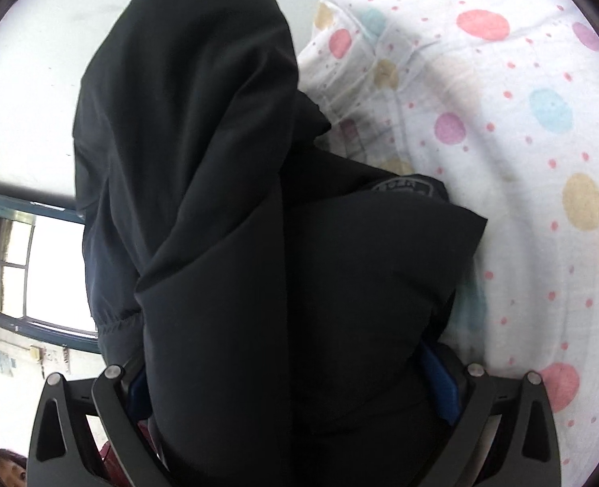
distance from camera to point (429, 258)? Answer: 76 millimetres.
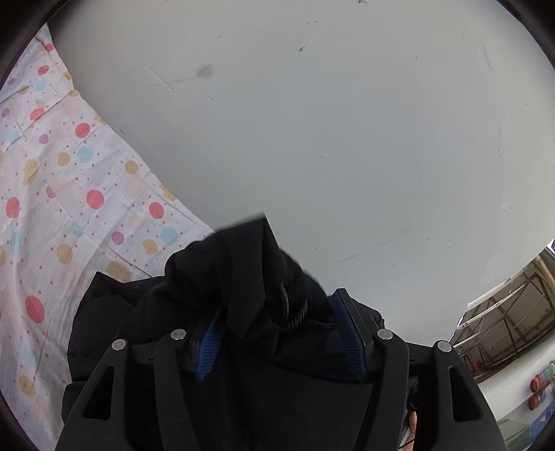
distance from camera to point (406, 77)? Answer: 230 millimetres.
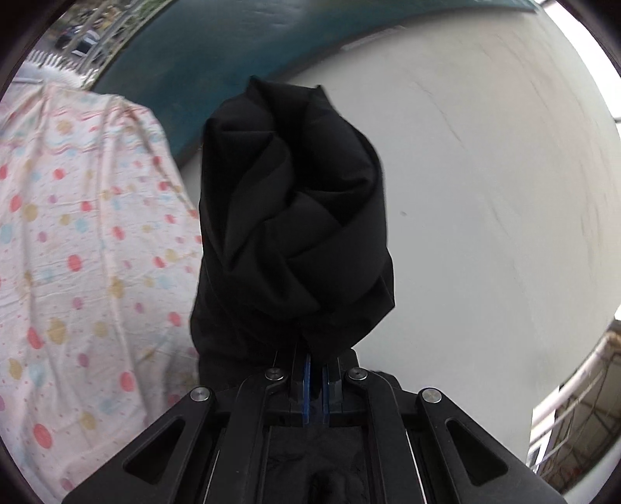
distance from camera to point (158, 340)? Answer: 250 millimetres.
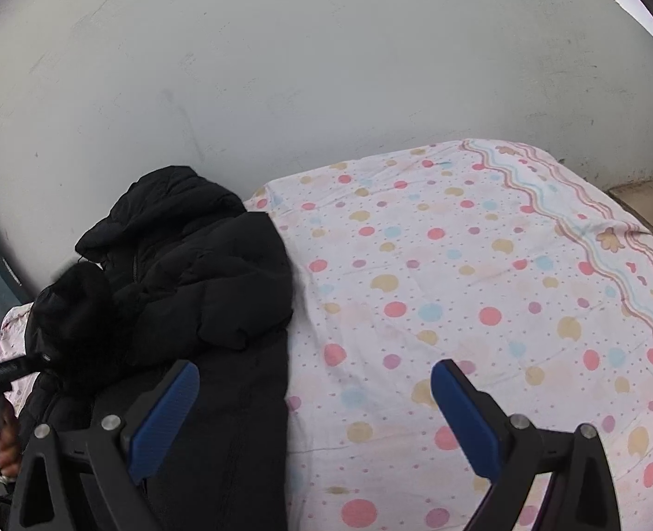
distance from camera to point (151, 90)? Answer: 435 millimetres.
